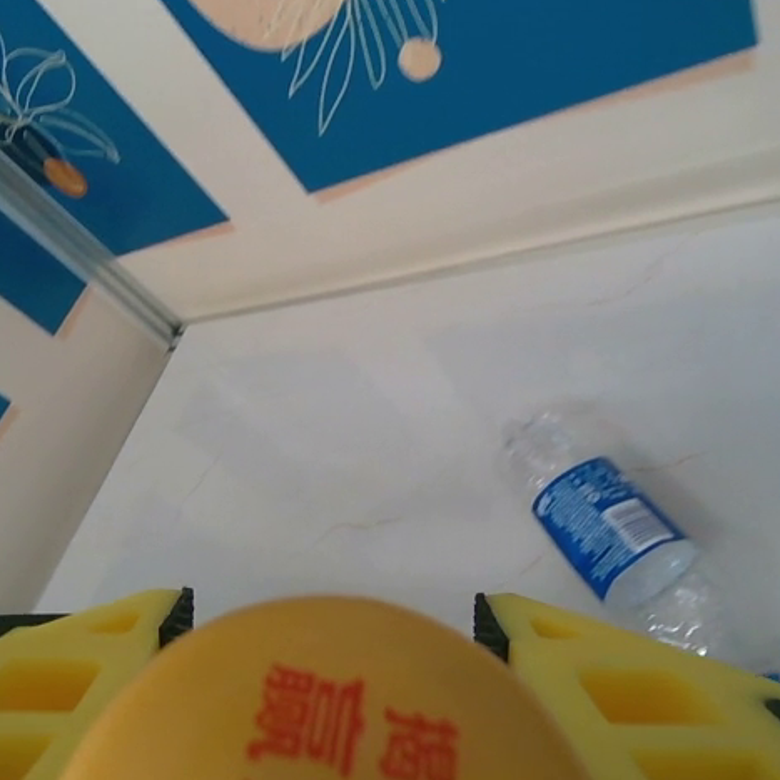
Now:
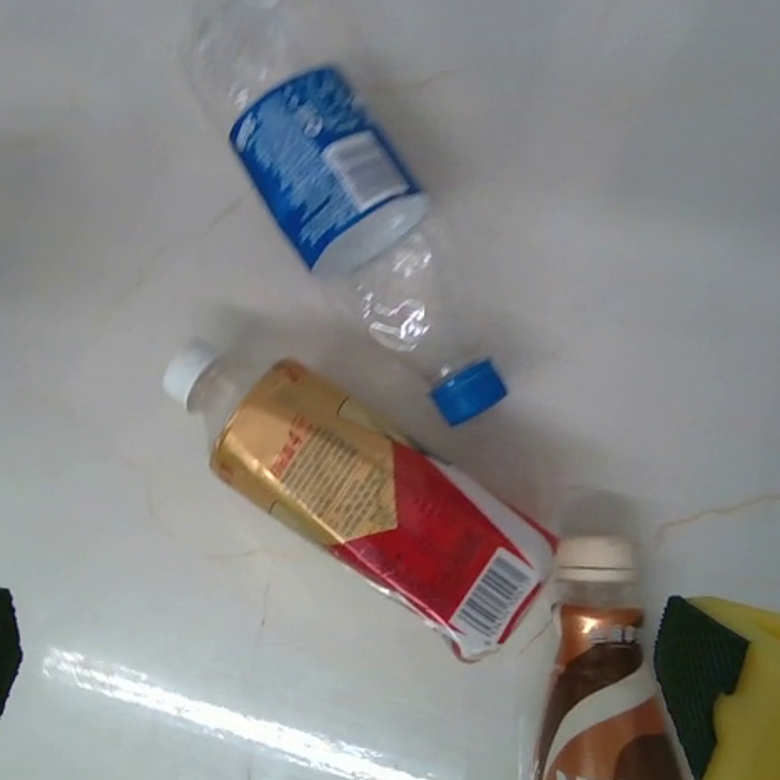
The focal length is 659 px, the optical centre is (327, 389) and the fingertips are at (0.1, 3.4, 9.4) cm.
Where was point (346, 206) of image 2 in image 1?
[625, 550]
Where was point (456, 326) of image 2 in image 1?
[743, 649]
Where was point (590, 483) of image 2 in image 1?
out of view
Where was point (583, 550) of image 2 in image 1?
out of view
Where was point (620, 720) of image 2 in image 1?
out of view
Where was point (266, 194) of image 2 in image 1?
[562, 546]
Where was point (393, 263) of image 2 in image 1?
[675, 596]
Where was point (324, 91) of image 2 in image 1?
[598, 473]
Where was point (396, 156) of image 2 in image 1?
[660, 513]
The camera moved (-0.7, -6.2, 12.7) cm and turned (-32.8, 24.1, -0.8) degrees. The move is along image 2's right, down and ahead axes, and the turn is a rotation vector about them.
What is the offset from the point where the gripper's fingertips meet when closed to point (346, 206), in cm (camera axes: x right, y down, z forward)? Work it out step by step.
In image 1: (625, 550)
Lens distortion: too large to triangulate
Depth by eye ≈ 27.9 cm
Right of the camera = (x - centre x) × depth / focal length = (346 - 327) × 27.9 / 659 = 0.8 cm
Down from the camera = (y - centre y) × depth / focal length = (206 - 389) × 27.9 / 659 = -7.7 cm
Offset = (right, down, depth) - fingertips = (0.8, -7.7, 27.9) - (0.1, 3.4, 9.4) = (0.7, -11.1, 18.5) cm
Between the fingers? no
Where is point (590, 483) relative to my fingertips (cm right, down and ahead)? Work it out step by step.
In image 1: out of view, so can't triangulate
Depth by eye ≈ 30.1 cm
Right of the camera = (x - centre x) × depth / focal length = (590 - 327) × 30.1 / 659 = 12.0 cm
Down from the camera = (y - centre y) × depth / focal length = (483 - 389) × 30.1 / 659 = 4.3 cm
Offset = (right, down, depth) - fingertips = (12.0, 4.3, 30.1) - (0.1, 3.4, 9.4) = (11.9, 0.9, 20.7) cm
Between the fingers? no
